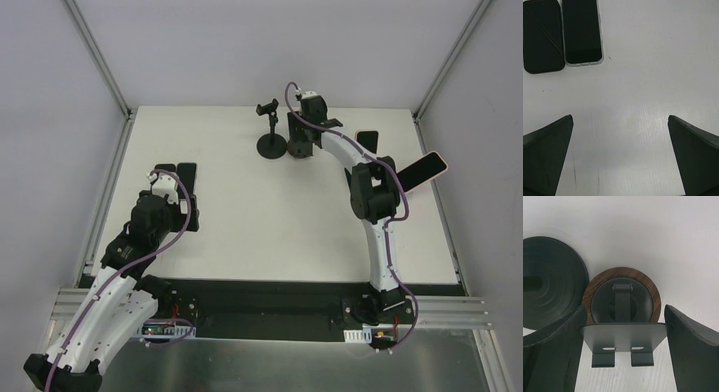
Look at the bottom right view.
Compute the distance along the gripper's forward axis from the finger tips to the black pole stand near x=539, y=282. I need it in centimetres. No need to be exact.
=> 4 cm.
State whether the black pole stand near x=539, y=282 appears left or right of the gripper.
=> Left.
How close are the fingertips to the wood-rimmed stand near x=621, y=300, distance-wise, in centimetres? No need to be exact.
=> 2 cm.
